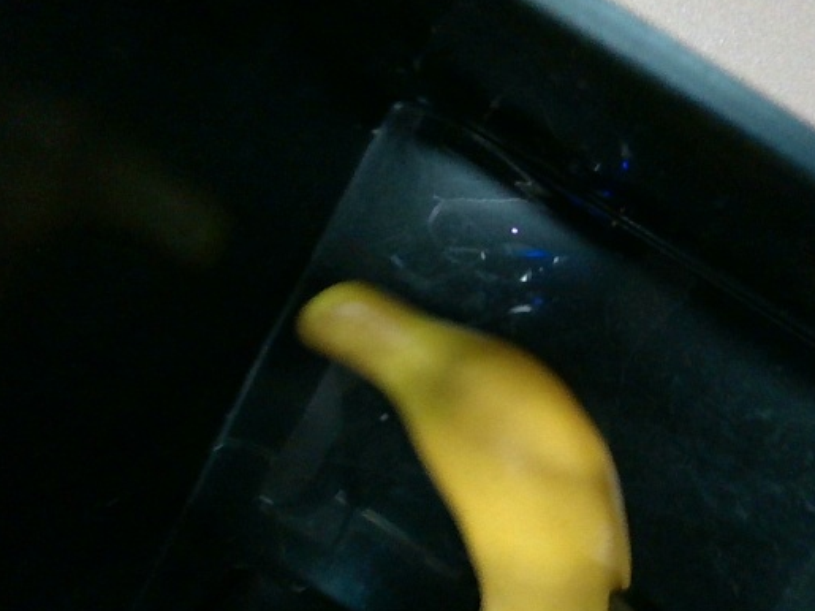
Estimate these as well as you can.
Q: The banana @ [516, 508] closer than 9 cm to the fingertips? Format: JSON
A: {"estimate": true}
